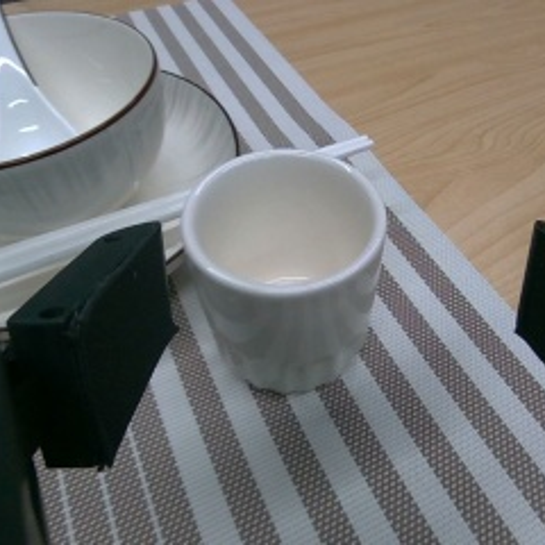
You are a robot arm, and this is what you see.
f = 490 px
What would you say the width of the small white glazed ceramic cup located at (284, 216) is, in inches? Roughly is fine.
2 inches
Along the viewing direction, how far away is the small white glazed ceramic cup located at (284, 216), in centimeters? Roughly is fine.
19 centimeters
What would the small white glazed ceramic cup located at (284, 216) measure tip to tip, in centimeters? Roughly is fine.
9 centimeters
